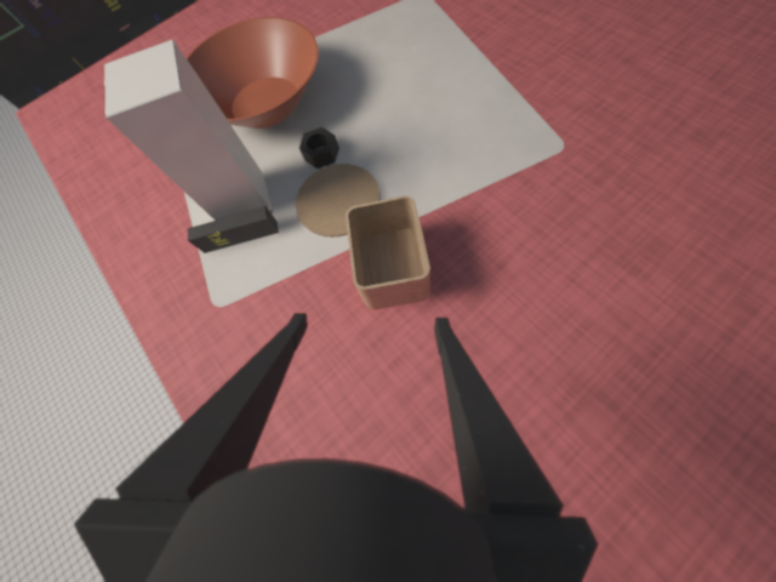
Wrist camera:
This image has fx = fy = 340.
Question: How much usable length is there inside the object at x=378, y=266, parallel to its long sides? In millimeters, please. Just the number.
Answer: 78

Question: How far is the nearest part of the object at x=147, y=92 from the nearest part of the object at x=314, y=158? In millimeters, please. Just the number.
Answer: 52

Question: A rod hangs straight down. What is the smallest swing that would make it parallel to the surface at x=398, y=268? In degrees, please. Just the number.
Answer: 90

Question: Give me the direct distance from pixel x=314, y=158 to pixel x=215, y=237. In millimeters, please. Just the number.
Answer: 138

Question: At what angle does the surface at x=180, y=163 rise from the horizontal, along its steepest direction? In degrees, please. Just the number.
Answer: 90

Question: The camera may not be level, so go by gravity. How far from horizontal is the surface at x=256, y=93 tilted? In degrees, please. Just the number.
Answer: 0

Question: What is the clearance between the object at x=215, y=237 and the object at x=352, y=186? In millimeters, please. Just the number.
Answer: 23

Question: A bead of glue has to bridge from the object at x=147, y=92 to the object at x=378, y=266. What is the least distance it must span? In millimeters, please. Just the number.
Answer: 108

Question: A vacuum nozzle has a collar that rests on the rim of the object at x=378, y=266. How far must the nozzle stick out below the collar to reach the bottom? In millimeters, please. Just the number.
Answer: 51

